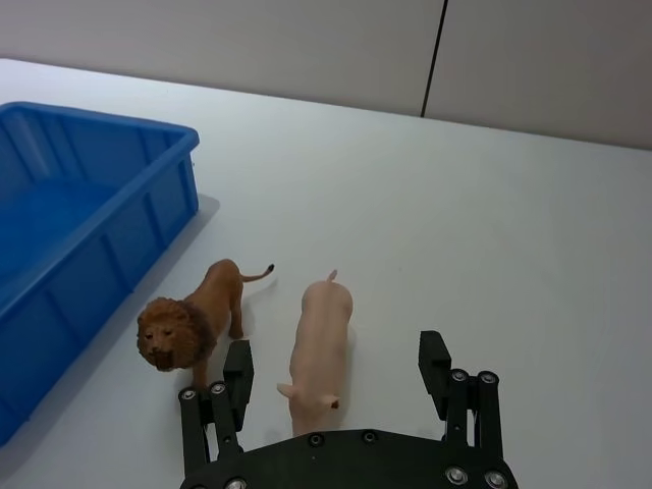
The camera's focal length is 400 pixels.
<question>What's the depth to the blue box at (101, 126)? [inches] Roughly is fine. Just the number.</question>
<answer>13</answer>
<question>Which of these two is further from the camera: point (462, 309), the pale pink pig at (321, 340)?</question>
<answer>point (462, 309)</answer>
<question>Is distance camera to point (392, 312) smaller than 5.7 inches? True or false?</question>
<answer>False</answer>
